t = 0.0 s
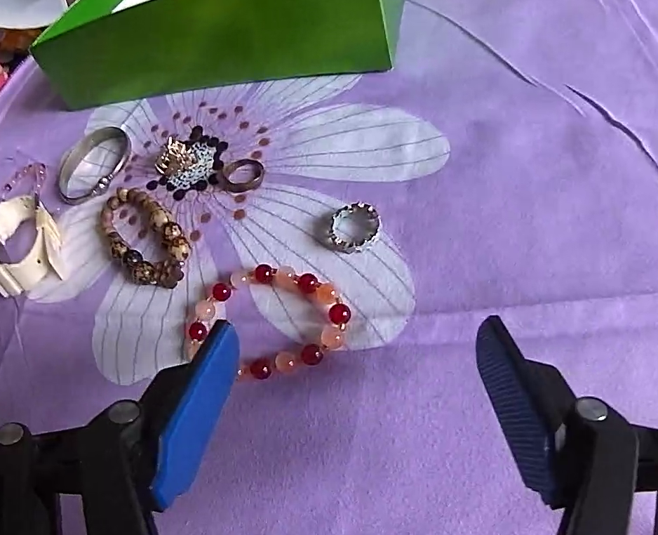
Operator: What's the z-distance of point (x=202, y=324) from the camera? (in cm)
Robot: 17.0 cm
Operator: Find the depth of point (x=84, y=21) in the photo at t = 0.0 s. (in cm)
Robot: 29.5 cm
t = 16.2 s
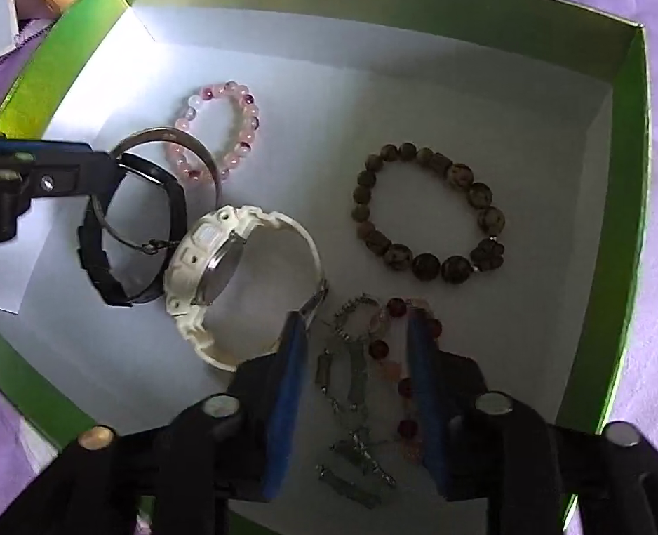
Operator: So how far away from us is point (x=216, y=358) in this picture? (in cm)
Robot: 16.5 cm
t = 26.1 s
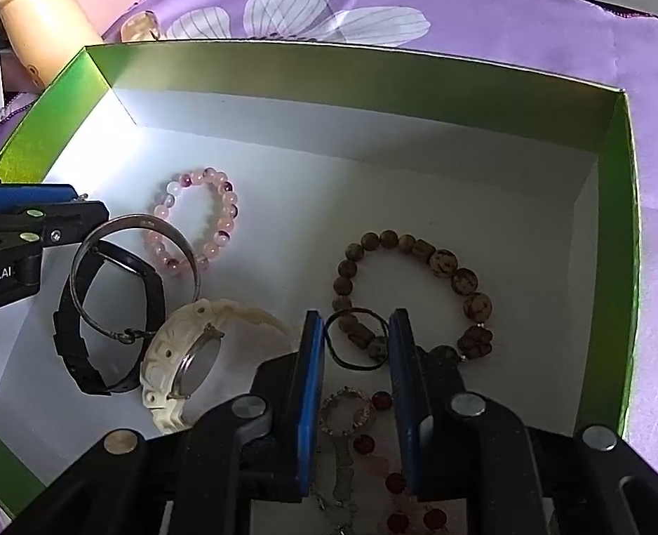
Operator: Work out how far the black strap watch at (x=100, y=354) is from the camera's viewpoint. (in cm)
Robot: 19.4 cm
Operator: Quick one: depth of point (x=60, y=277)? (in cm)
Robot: 22.2 cm
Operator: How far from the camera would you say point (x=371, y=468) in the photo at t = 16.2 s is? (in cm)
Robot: 15.8 cm
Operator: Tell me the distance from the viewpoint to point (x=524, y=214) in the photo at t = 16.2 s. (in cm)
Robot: 17.1 cm
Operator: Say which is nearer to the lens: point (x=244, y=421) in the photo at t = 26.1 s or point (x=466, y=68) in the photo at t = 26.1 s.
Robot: point (x=244, y=421) in the photo at t = 26.1 s
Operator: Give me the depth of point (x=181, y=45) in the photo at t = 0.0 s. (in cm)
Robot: 23.3 cm
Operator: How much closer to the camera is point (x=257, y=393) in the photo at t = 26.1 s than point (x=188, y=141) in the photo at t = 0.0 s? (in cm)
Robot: 15.3 cm
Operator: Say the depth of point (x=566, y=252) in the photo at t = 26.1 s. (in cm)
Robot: 17.1 cm
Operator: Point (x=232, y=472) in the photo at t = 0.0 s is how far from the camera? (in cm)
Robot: 14.1 cm
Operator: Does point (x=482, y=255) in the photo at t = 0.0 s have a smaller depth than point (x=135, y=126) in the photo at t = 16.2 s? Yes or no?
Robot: yes
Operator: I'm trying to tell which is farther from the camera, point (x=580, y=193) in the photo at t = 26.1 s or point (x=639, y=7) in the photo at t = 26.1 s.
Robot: point (x=639, y=7) in the photo at t = 26.1 s
